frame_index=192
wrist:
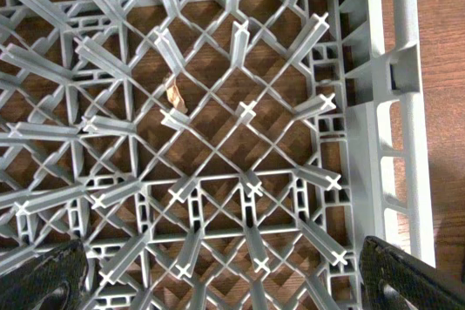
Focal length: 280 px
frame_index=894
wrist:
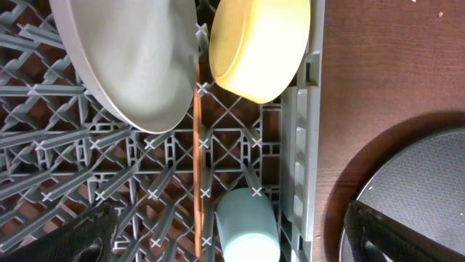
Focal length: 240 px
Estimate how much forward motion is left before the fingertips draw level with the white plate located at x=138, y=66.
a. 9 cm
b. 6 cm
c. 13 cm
c.
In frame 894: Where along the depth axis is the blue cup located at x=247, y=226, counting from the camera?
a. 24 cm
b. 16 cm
a.
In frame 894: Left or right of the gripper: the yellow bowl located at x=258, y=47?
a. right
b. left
a.
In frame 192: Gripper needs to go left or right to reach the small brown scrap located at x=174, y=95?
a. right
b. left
b.
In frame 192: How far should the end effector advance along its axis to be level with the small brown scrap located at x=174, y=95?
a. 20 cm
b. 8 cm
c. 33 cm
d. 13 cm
a.
